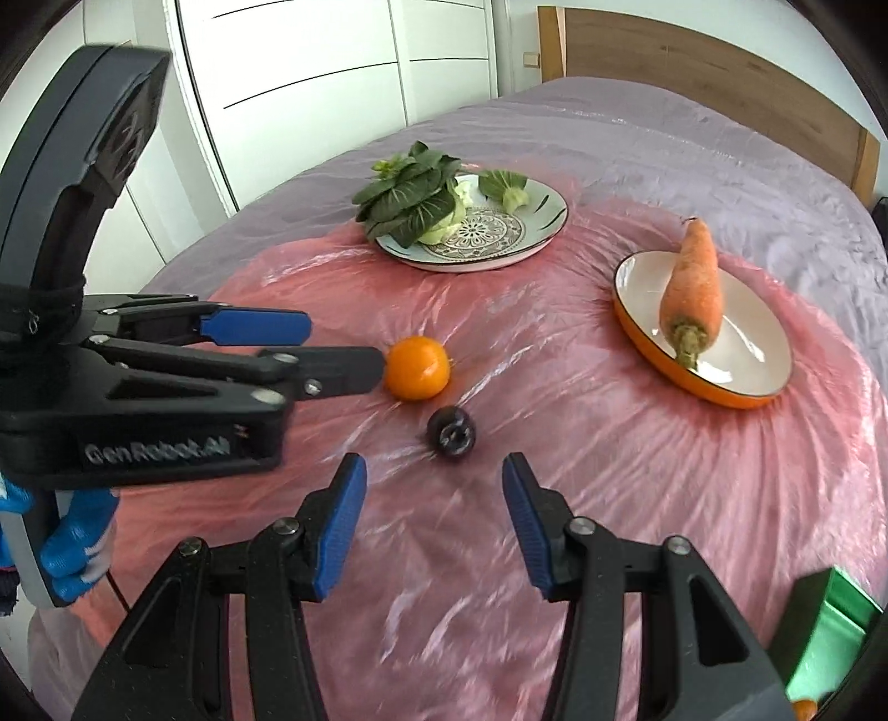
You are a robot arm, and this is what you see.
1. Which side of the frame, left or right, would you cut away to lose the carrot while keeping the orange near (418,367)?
right
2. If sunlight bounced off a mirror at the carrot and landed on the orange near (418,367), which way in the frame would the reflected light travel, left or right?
left
